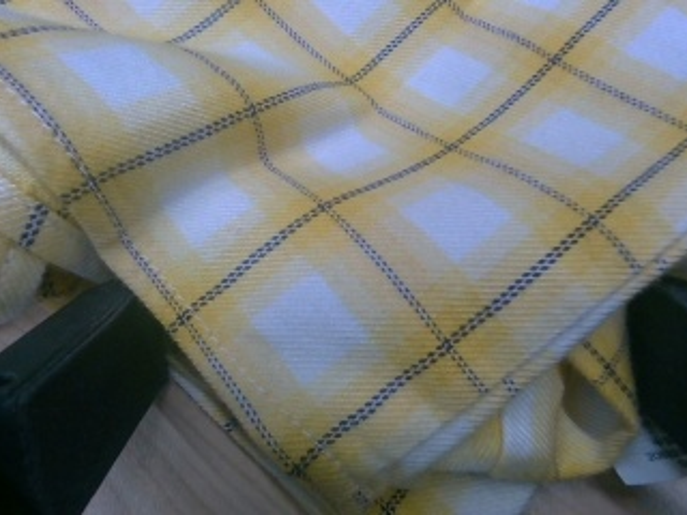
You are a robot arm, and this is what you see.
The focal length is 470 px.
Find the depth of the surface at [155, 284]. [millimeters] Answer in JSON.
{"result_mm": 75}
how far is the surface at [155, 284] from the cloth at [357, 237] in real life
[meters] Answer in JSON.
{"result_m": 0.033}
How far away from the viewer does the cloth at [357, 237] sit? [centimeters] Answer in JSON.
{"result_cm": 7.6}
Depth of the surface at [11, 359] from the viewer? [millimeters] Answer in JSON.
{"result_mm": 61}
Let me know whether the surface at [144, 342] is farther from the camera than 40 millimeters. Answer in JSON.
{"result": true}
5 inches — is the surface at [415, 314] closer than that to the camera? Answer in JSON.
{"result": true}
